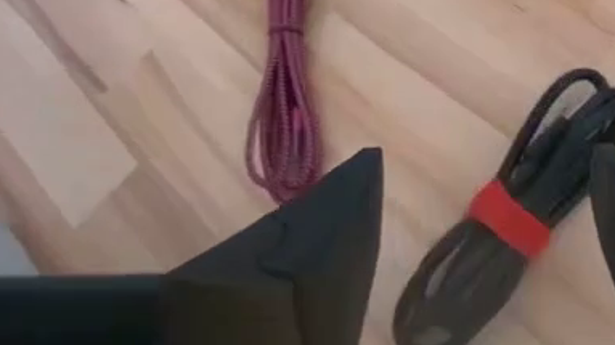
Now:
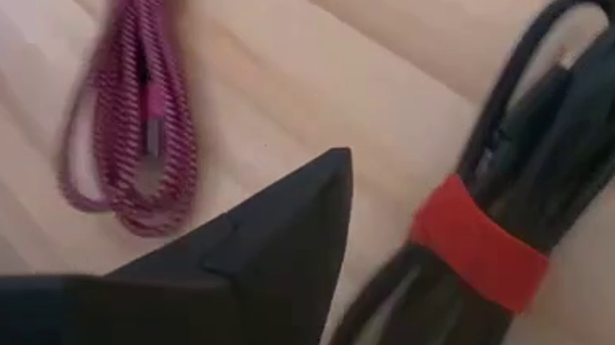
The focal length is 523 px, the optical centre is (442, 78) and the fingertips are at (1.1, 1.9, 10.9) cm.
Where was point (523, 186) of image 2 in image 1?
[537, 188]
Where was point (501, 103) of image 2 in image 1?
[526, 138]
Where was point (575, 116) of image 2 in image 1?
[571, 149]
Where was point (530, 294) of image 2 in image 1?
[540, 251]
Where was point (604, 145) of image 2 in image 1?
[587, 167]
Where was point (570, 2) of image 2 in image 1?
[574, 79]
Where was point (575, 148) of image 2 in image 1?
[570, 168]
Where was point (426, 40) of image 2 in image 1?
[478, 95]
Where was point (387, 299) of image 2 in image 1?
[447, 256]
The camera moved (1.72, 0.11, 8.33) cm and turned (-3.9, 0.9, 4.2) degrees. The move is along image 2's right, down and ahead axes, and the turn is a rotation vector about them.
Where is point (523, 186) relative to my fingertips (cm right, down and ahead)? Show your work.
Same point in image 1: (537, 188)
Lens distortion: small
Without the rotation = (537, 188) rotated by (3.9, -0.9, -4.2) degrees = (534, 144)
Parallax in y = 144 - 186 = -42 px
Pixels from centre = 144 - 78 = 66 px
Depth = (focal length * move down - pixels from centre * move ahead) / parallax = (523 * 0.11 - 66 * 8.33) / (-42) = (57.53 - 549.78) / (-42) = -492.25 / (-42) = 11.7 cm
Right of the camera = (x - centre x) * depth / focal length = (523 - 442) * 11.7 / 523 = 1.8 cm
Down from the camera = (y - centre y) * depth / focal length = (186 - 78) * 11.7 / 523 = 2.4 cm
Offset = (right, down, depth) - fingertips = (1.8, 2.4, 11.7) - (1.1, 1.9, 10.9) = (0.7, 0.5, 0.8) cm
Between the fingers? maybe
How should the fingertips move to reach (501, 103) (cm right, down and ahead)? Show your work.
Same point in image 1: (526, 138)
Lens distortion: small
Without the rotation = (526, 138) rotated by (3.9, -0.9, -4.2) degrees = (520, 96)
Parallax in x = 520 - 501 = 19 px
Pixels from centre = 520 - 442 = 78 px
Depth = (focal length * move right - pixels from centre * move ahead) / parallax = (523 * 1.72 - 78 * 8.33) / 19 = (899.56 - 649.74) / 19 = 249.82 / 19 = 13.1 cm
Right of the camera = (x - centre x) * depth / focal length = (501 - 442) * 13.1 / 523 = 1.5 cm
Down from the camera = (y - centre y) * depth / focal length = (103 - 78) * 13.1 / 523 = 0.6 cm
Offset = (right, down, depth) - fingertips = (1.5, 0.6, 13.1) - (1.1, 1.9, 10.9) = (0.4, -1.3, 2.2) cm
Between the fingers? no
